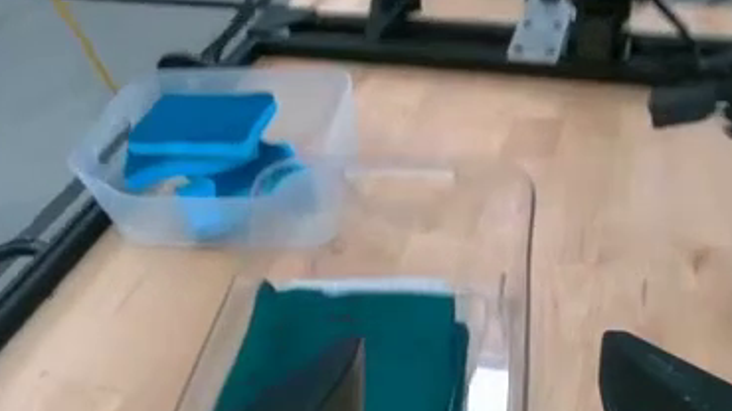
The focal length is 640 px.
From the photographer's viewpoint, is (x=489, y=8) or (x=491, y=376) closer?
(x=491, y=376)

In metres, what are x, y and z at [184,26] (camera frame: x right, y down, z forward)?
(-0.760, -0.756, 2.831)

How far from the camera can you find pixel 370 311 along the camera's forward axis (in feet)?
1.254

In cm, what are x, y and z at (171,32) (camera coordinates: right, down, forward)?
(-81.4, -72.6, 281.6)

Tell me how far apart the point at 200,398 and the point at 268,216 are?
0.139 meters

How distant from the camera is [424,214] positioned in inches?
20.11

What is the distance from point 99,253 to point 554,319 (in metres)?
0.358

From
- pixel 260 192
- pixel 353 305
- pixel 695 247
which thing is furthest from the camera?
pixel 260 192

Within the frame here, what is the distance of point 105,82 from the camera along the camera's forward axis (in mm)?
2518

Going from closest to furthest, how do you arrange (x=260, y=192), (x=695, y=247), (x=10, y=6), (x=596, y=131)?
(x=695, y=247) < (x=260, y=192) < (x=596, y=131) < (x=10, y=6)

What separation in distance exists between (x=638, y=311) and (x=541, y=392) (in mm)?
92

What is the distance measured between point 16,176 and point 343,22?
5.871 ft

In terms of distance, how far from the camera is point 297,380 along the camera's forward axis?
86 mm

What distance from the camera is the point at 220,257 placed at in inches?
19.91

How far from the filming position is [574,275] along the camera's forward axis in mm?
442

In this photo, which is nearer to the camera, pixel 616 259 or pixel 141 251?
pixel 616 259

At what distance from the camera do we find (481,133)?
0.579m

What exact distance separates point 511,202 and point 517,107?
13.5 cm

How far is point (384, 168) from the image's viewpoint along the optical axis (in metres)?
0.561

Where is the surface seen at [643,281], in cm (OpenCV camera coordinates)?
(19.3, 5.3, 42.8)

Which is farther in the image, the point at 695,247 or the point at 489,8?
the point at 489,8

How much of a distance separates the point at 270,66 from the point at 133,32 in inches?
94.13

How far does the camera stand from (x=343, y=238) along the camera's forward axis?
1.654 ft
